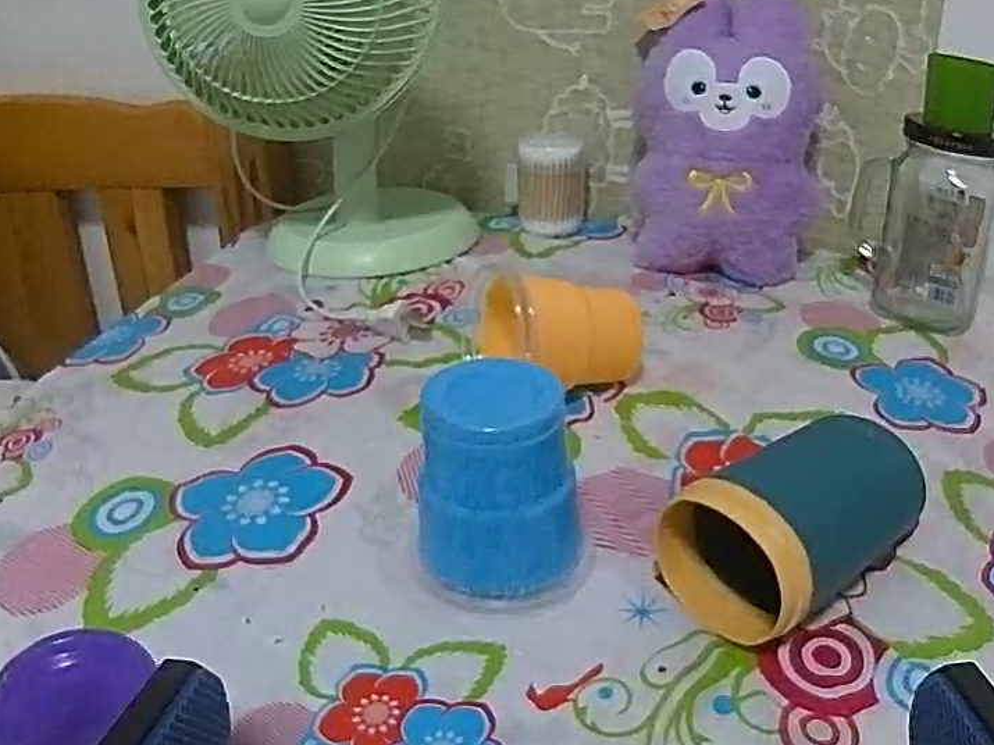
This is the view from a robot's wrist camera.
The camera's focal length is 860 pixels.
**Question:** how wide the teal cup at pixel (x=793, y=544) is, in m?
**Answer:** 0.066 m

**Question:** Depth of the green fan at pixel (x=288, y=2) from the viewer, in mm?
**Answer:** 467 mm

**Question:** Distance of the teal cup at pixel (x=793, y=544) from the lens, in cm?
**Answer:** 28.6 cm

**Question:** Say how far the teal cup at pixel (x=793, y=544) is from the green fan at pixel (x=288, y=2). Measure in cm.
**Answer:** 43.6 cm

